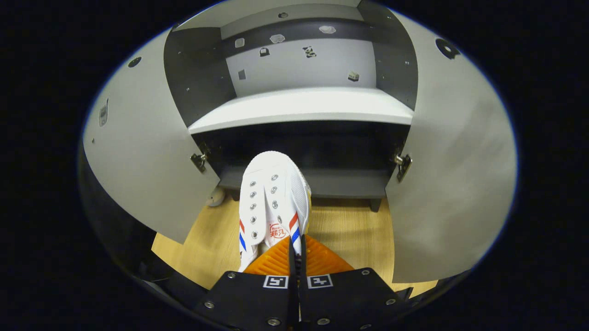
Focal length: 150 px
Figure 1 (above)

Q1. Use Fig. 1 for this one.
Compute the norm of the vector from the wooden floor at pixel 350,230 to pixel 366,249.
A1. 7.8 centimeters

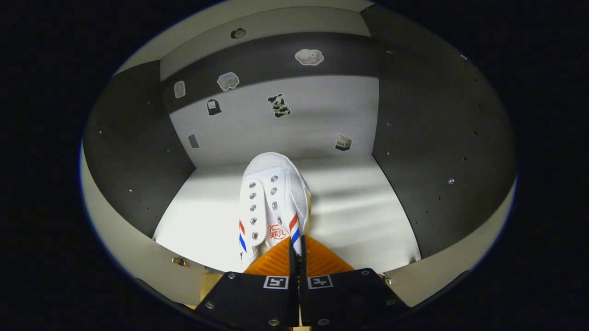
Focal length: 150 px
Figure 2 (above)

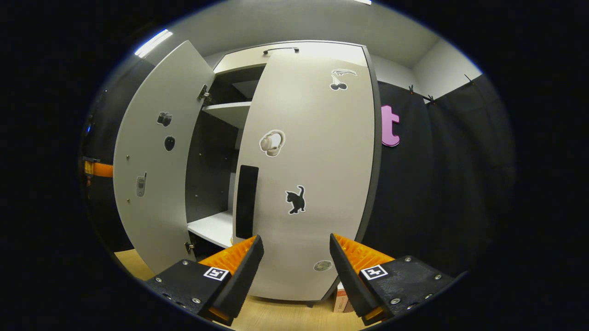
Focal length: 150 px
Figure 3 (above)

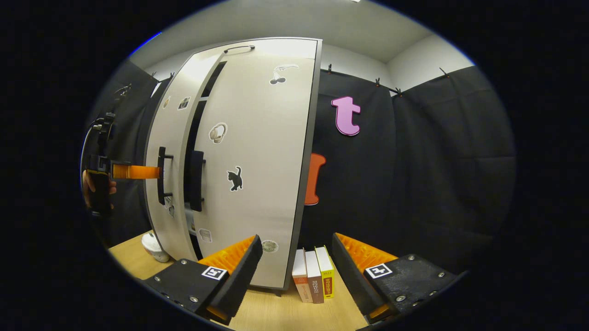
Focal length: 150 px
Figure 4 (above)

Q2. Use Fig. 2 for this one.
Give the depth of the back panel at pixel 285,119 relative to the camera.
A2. 27.9 centimeters

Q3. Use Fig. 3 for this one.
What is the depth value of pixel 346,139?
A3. 23.9 centimeters

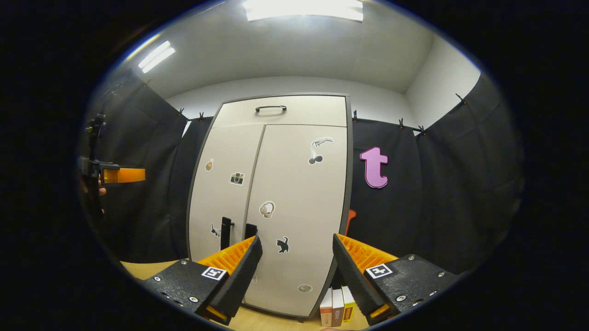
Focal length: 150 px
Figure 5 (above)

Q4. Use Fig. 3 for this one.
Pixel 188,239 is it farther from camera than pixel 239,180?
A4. Yes

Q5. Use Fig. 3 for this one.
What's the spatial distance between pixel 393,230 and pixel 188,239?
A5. 86.5 centimeters

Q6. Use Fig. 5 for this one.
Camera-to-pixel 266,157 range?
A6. 39.9 centimeters

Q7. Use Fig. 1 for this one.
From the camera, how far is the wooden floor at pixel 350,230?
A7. 34.2 centimeters

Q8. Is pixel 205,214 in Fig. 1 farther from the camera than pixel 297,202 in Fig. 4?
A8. Yes

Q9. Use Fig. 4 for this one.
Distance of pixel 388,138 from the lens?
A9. 66.5 centimeters

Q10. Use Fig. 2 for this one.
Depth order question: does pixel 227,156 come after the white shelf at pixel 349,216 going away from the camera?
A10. Yes

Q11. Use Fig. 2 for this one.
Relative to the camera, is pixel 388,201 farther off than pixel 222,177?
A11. No

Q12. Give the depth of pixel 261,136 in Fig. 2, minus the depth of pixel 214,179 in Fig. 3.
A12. -22.1 centimeters

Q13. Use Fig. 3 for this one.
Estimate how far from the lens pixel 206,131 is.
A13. 44.3 centimeters

